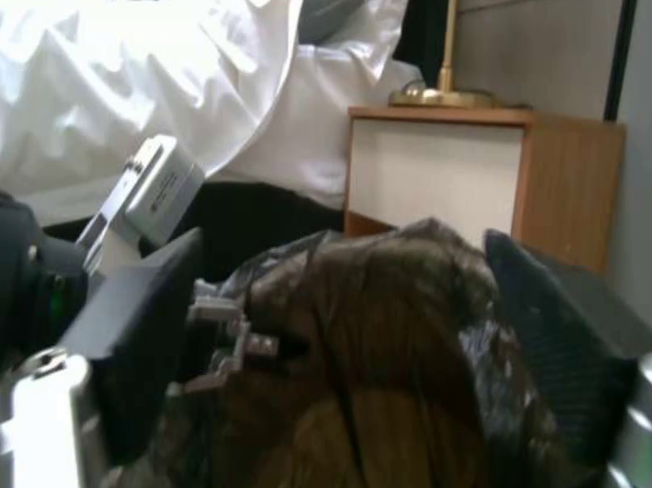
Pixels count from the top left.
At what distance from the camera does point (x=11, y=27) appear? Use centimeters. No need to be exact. 46 cm
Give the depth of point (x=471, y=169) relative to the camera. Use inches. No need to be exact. 23 in
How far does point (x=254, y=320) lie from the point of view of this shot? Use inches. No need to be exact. 10 in
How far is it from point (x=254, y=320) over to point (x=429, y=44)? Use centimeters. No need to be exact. 89 cm
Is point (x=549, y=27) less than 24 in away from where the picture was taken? nope
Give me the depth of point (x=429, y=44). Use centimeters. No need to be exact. 98 cm
